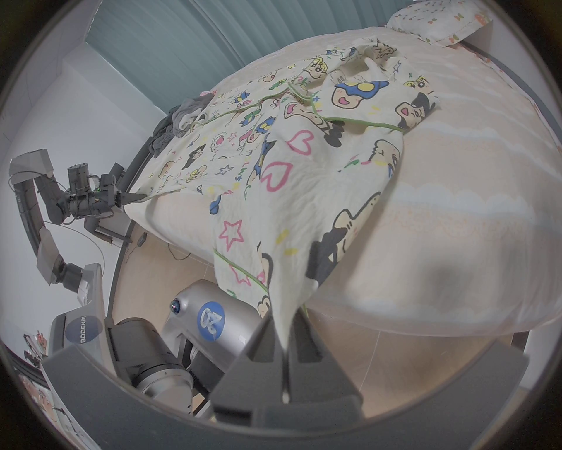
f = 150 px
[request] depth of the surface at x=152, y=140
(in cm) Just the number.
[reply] 66.4
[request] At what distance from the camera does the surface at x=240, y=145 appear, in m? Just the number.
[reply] 0.196
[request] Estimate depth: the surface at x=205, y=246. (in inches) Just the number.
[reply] 6.7
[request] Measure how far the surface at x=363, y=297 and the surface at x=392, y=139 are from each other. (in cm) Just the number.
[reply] 11.8
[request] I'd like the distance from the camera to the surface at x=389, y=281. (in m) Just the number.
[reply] 0.077
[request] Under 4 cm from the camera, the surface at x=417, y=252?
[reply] No
